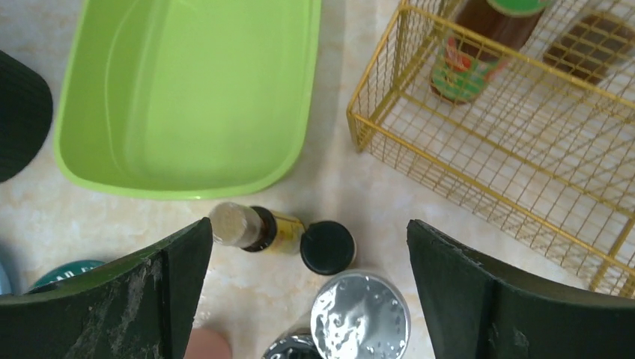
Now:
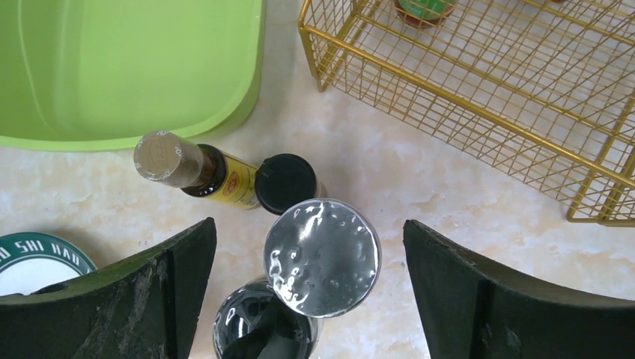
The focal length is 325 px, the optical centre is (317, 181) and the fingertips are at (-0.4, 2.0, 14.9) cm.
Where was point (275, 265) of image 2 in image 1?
[321, 329]
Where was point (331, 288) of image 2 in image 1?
[367, 353]
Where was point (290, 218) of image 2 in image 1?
[335, 288]
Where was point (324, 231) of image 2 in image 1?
[363, 302]
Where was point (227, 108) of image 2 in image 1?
[277, 172]
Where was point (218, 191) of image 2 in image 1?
[267, 248]
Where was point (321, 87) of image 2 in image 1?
[359, 149]
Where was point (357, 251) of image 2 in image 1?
[391, 323]
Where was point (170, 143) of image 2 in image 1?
[237, 214]
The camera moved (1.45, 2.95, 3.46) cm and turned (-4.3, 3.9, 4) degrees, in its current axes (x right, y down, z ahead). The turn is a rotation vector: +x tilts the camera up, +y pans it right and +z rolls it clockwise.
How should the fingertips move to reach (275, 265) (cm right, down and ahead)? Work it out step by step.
Match in image 1: (321, 329)
Lens distortion: small
Without the rotation = (321, 329) rotated by (4.3, -3.9, -4) degrees = (308, 301)
Shift in y = 301 - 265 = 36 px
Pixels from centre = 301 - 181 = 120 px
Depth = (focal length * move down - pixels from centre * move ahead) / shift = (325 * 2.95 - 120 * 3.46) / 36 = (958.75 - 415.2) / 36 = 543.55 / 36 = 15.1 cm
Right of the camera = (x - centre x) * depth / focal length = (275 - 317) * 15.1 / 325 = -2.0 cm
Down from the camera = (y - centre y) * depth / focal length = (265 - 181) * 15.1 / 325 = 3.9 cm
From the fingertips = (right, down, depth) - fingertips = (-2.0, 3.9, 15.1) - (-0.4, 2.0, 14.9) = (-1.6, 1.9, 0.2) cm
Would the fingertips close on that exact spot? maybe
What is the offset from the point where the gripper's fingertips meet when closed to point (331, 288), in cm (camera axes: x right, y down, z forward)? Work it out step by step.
Match in image 1: (367, 353)
Lens distortion: small
Without the rotation = (367, 353) rotated by (4.3, -3.9, -4) degrees = (354, 319)
Shift in y = 319 - 288 = 31 px
Pixels from centre = 319 - 181 = 138 px
Depth = (focal length * move down - pixels from centre * move ahead) / shift = (325 * 2.95 - 138 * 3.46) / 31 = (958.75 - 477.48) / 31 = 481.27 / 31 = 15.5 cm
Right of the camera = (x - centre x) * depth / focal length = (331 - 317) * 15.5 / 325 = 0.7 cm
Down from the camera = (y - centre y) * depth / focal length = (288 - 181) * 15.5 / 325 = 5.1 cm
From the fingertips = (right, down, depth) - fingertips = (0.7, 5.1, 15.5) - (-0.4, 2.0, 14.9) = (1.1, 3.1, 0.6) cm
Would the fingertips close on that exact spot? no
